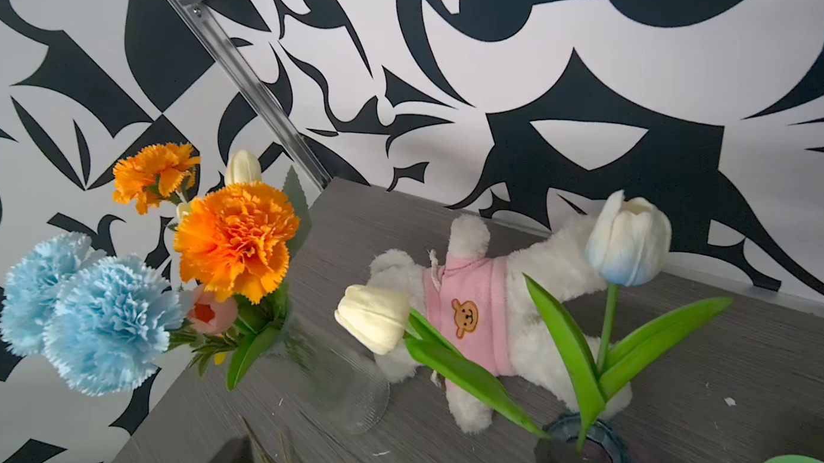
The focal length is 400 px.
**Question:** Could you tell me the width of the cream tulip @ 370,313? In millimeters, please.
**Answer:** 42

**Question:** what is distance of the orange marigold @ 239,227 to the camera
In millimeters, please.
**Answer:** 245

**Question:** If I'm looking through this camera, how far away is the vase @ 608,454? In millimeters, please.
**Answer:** 266

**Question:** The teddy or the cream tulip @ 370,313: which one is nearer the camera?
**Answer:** cream tulip

